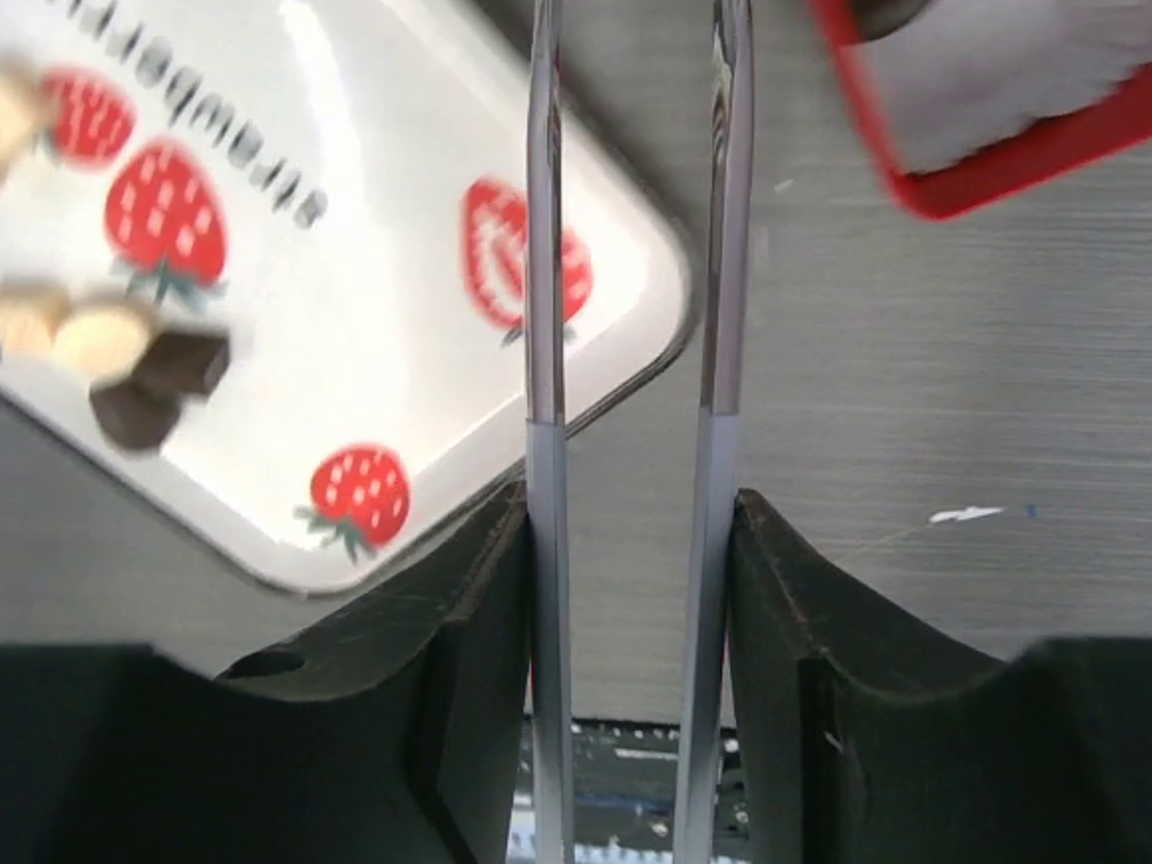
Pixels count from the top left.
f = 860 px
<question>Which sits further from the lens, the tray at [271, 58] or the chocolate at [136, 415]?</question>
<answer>Looks like the chocolate.</answer>
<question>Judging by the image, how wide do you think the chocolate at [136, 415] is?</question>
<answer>About 3.3 cm across.</answer>
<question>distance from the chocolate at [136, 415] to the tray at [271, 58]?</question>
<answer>That's roughly 15.6 cm.</answer>
